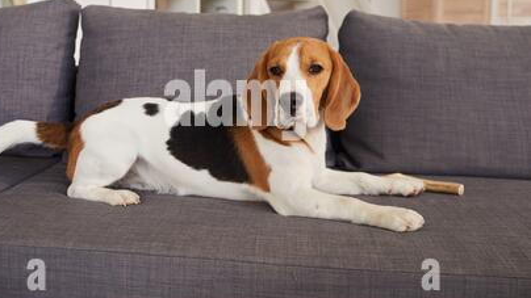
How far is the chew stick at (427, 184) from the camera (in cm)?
166.2
